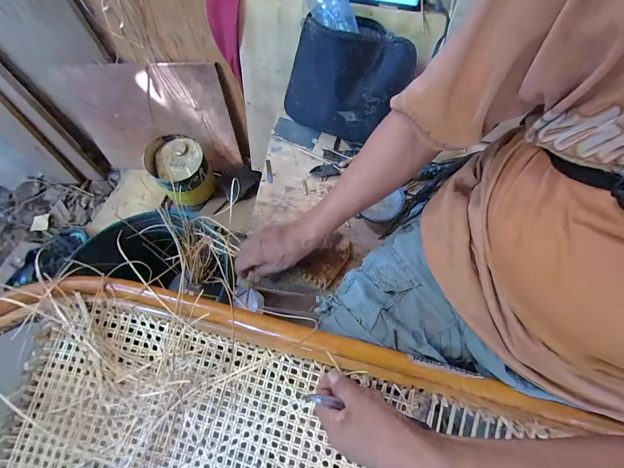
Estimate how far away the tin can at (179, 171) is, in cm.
85.7
